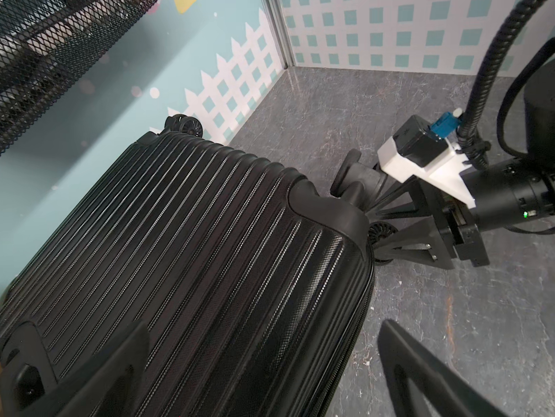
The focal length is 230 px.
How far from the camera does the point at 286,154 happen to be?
20.96 inches

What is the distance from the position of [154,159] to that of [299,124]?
0.358 metres

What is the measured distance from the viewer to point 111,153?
468mm

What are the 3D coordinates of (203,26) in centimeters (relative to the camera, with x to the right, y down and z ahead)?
(-17.2, -39.1, 51.5)

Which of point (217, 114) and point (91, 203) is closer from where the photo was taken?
point (91, 203)

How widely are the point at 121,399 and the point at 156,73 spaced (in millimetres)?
560

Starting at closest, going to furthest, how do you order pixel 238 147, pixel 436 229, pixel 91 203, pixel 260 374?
pixel 260 374 → pixel 436 229 → pixel 91 203 → pixel 238 147

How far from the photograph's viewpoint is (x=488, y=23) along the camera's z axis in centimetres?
44.8

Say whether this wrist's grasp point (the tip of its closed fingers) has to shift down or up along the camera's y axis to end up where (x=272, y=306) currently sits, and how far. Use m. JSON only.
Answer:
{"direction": "down", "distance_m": 0.020}

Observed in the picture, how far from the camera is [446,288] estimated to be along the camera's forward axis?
12.98 inches

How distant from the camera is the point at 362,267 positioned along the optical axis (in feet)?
0.657

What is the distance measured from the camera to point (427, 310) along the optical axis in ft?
1.066

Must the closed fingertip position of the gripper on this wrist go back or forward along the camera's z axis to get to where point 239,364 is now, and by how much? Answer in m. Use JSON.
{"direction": "forward", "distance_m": 0.069}

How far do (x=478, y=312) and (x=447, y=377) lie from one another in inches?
12.75

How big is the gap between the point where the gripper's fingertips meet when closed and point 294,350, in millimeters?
83

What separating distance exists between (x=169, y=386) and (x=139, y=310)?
0.073m

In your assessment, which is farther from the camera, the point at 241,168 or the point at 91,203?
the point at 91,203

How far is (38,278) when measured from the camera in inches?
11.30

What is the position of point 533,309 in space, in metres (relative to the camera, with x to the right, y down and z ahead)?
(0.297, 0.110, 0.297)

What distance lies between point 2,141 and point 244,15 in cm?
56.9

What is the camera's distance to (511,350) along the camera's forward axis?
28.6 cm

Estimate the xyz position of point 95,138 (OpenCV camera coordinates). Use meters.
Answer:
(-0.365, -0.131, 0.437)

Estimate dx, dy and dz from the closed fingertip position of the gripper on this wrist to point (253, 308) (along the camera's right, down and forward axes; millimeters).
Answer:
(-12, 23, 84)

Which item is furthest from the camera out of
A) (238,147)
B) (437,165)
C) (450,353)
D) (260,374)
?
(238,147)

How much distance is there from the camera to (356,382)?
31.1cm

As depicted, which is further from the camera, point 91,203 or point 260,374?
point 91,203

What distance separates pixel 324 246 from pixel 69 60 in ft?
1.144
